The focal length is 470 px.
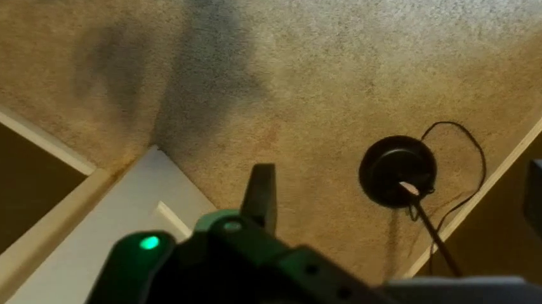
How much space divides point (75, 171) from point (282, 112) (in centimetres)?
57.6

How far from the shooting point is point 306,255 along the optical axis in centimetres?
9.8

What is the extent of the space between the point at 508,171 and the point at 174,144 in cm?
96.7

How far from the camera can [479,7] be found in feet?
3.907

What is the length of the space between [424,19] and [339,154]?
1.469ft

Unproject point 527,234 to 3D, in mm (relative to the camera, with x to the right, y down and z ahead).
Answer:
(622, 202, 1092)

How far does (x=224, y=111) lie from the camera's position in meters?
1.323

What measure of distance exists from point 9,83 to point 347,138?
937 millimetres

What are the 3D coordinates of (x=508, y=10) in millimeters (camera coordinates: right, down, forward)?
(641, -384, 1190)

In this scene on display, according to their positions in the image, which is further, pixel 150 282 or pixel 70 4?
pixel 70 4

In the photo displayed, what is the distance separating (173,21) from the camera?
1.243 meters

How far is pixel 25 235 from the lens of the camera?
985mm

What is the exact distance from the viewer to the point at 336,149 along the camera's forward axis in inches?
53.02

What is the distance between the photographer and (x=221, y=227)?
0.118 metres

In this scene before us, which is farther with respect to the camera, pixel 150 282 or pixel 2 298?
pixel 2 298

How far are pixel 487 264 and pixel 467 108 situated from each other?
1.411ft

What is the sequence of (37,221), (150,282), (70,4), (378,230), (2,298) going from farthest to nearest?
(378,230) → (70,4) → (37,221) → (2,298) → (150,282)

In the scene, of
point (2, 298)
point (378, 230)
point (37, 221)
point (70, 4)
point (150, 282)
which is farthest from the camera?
point (378, 230)

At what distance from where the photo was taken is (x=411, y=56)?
1.245 meters

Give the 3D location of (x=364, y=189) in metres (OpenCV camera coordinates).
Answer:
(0.276, 0.111, 1.360)

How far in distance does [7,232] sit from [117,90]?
0.469 m

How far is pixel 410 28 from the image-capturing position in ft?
4.003
